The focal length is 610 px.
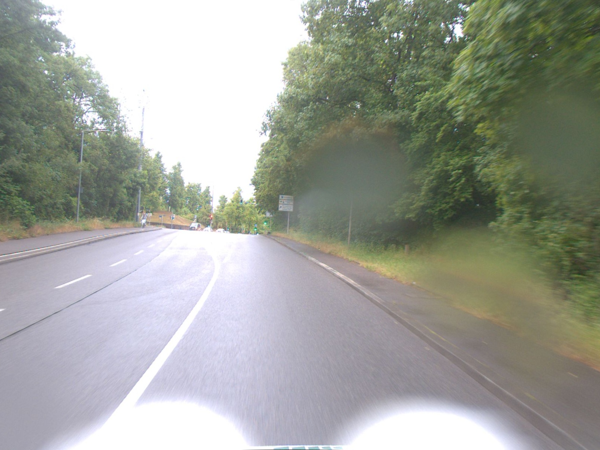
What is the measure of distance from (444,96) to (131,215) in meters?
63.1

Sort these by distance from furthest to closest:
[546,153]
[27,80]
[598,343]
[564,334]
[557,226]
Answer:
[27,80], [546,153], [557,226], [564,334], [598,343]

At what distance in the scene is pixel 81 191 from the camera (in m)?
49.9

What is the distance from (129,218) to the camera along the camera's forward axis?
7774 centimetres

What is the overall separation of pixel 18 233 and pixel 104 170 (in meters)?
31.2

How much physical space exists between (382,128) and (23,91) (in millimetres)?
20049

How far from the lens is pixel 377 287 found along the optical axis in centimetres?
1340

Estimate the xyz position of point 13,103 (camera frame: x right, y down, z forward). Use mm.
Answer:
(-14705, -5941, 30822)

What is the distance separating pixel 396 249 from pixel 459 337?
18.6 m

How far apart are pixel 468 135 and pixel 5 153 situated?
76.8ft

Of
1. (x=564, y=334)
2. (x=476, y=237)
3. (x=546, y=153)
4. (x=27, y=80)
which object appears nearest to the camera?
(x=564, y=334)

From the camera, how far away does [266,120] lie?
97.1 ft

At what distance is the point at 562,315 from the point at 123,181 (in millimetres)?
60407

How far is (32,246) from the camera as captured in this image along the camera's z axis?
25.1 m

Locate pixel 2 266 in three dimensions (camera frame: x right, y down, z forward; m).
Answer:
(-8.85, 1.17, 17.85)

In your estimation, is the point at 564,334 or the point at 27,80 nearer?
the point at 564,334

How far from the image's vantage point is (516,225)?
11.8 meters

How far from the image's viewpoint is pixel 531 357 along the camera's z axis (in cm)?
664

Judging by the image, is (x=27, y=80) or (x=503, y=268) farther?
(x=27, y=80)

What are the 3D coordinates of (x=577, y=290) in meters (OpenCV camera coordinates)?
(4.32, 0.97, 9.51)

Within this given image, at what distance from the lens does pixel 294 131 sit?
28062mm

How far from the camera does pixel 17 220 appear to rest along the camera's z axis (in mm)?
30982

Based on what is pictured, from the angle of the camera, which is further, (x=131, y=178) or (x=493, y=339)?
(x=131, y=178)
